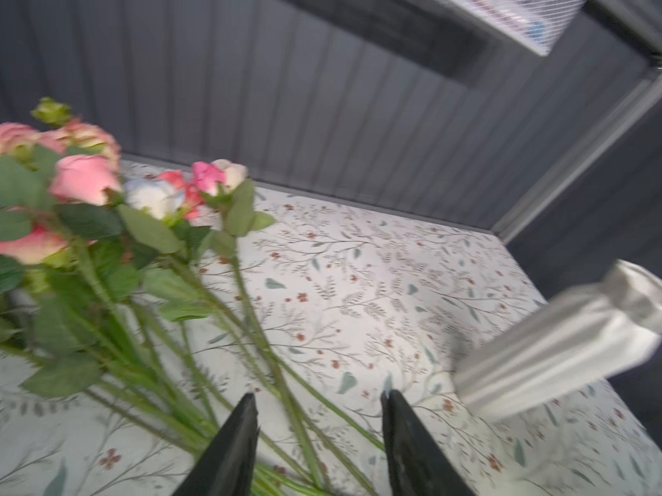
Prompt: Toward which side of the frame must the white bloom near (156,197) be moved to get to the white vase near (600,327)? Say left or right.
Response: right

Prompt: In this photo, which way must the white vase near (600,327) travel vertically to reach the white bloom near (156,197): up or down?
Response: up

